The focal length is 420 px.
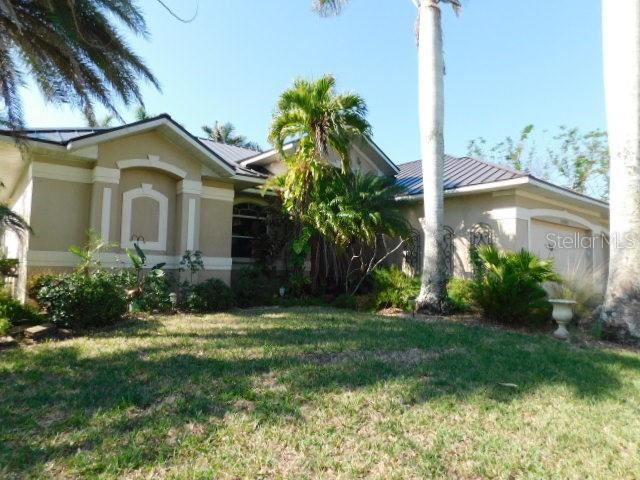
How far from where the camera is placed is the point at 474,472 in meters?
3.09

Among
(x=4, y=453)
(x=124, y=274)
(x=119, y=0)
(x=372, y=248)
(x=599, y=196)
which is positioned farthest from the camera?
(x=599, y=196)

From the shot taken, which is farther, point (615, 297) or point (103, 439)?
point (615, 297)

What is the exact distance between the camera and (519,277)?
891 centimetres

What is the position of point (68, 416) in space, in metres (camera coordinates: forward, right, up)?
(3.83, -2.27, -1.59)

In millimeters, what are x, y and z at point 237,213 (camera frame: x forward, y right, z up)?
(14039, -2725, 875)

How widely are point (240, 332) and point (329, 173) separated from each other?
18.8ft

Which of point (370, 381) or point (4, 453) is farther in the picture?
point (370, 381)

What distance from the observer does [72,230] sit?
9.99 m

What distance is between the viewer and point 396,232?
11672 mm

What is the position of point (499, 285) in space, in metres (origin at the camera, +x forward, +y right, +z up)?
(9.12, 3.85, -0.98)

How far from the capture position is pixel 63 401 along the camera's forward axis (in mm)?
4195

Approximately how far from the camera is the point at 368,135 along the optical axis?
39.7 feet

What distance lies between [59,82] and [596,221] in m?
17.2

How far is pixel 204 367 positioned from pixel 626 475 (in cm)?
423

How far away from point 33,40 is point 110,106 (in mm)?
1621

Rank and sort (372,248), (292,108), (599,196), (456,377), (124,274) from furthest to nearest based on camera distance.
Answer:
(599,196) > (372,248) > (292,108) > (124,274) > (456,377)

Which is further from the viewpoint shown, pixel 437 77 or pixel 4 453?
pixel 437 77

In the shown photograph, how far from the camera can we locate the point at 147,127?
1060 cm

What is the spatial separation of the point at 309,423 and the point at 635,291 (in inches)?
282

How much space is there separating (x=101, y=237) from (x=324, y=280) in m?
6.27

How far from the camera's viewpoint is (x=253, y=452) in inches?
128

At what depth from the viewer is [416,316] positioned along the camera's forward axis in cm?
989
